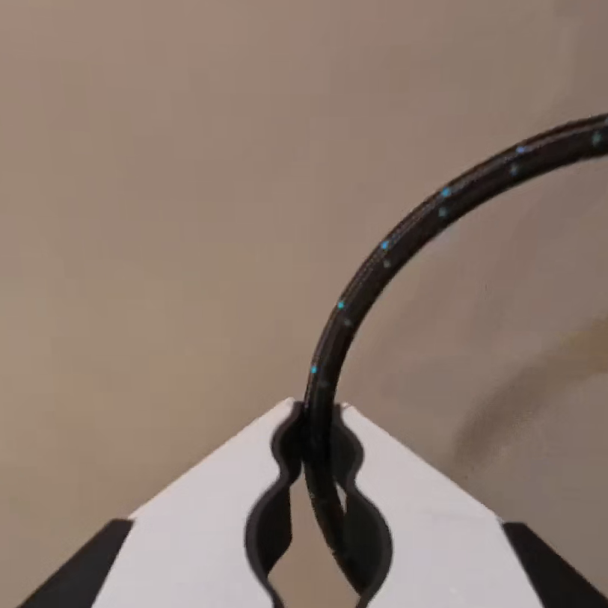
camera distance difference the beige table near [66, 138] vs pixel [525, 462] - 0.053 metres
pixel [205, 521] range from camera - 0.090 metres
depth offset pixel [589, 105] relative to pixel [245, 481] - 0.043 metres
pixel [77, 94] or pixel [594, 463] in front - Pixel [594, 463]
